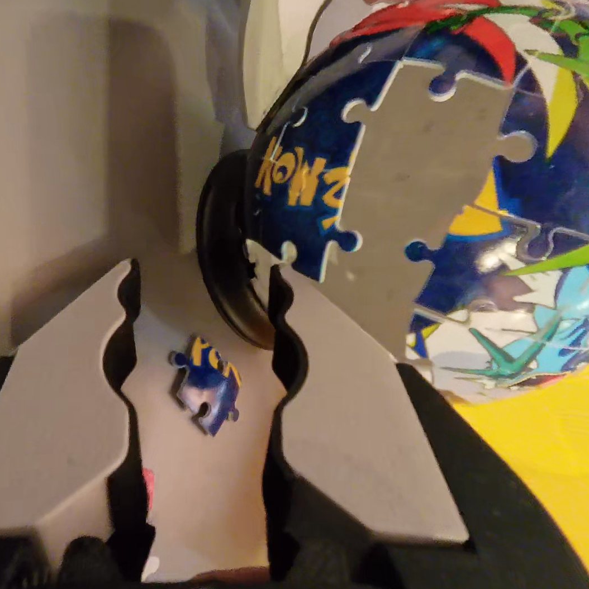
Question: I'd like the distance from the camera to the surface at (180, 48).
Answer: 17.6 cm

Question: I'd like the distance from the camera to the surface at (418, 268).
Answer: 11.6 cm

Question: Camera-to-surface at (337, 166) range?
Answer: 12.1 cm

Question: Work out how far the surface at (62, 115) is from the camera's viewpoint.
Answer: 13.0 cm

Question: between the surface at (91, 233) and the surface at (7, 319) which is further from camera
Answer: The surface at (91, 233)

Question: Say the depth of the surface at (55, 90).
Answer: 13.0 cm

